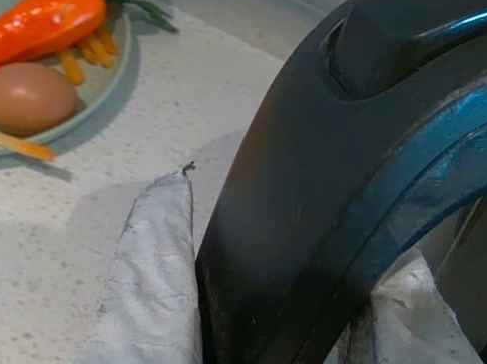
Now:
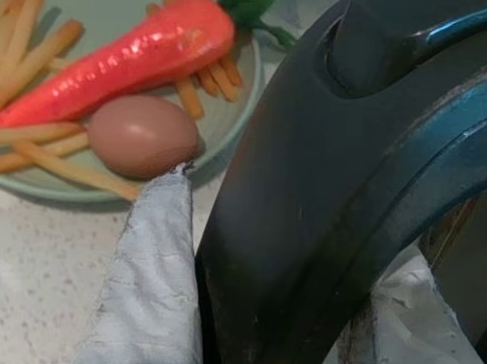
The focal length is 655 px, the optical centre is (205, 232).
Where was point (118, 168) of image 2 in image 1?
[6, 127]
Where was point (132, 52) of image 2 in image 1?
[14, 26]
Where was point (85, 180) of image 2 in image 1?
out of view
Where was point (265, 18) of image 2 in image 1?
out of view
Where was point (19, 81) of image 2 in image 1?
out of view
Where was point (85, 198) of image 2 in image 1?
out of view
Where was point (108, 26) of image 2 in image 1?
out of view
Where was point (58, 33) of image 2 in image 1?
out of view
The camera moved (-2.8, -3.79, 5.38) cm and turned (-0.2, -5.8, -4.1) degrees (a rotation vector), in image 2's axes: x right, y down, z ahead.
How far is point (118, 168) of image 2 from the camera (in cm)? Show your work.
In image 1: (6, 127)
Lens distortion: small
Corrected for the turn = (6, 127) rotated by (0.2, 5.8, 4.1) degrees = (84, 116)
Shift in y = 116 - 168 = -52 px
Pixels from centre = 116 - 232 = -116 px
Depth = (focal length × move down - pixels from centre × move ahead) / shift = (655 × (-3.79) - (-116) × 5.38) / (-52) = (-2482.45 - (-624.08)) / (-52) = -1858.37 / (-52) = 35.7 cm
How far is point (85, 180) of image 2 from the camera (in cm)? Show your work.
In image 1: out of view, so can't triangulate
Estimated depth ≈ 33.5 cm
